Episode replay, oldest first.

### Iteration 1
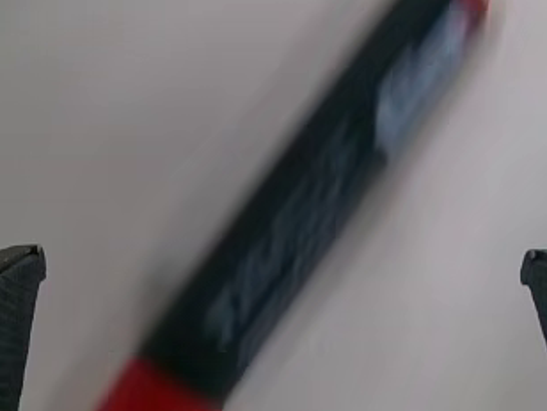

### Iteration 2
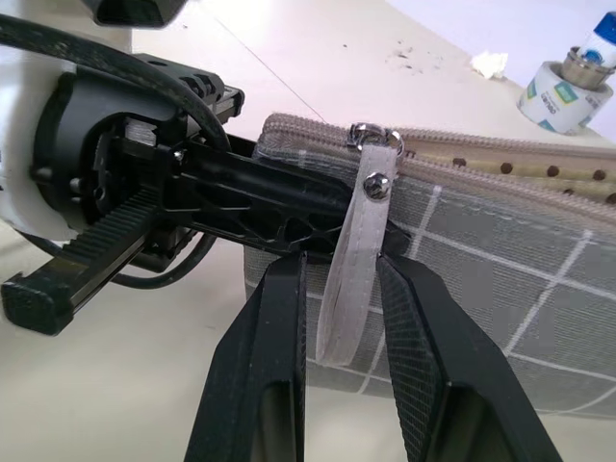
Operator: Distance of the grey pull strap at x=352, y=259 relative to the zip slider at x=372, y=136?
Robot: 1.3 inches
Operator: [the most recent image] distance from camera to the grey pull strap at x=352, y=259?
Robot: 4.1 inches
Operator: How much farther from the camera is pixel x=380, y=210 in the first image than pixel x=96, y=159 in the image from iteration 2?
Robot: 1.3 inches
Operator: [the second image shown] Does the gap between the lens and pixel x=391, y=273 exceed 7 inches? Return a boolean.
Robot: false
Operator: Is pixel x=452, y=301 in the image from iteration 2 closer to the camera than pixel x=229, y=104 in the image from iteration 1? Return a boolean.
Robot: true
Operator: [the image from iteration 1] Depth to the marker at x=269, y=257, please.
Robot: 4.9 inches
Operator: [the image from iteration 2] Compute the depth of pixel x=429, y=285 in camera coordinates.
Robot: 3.0 inches
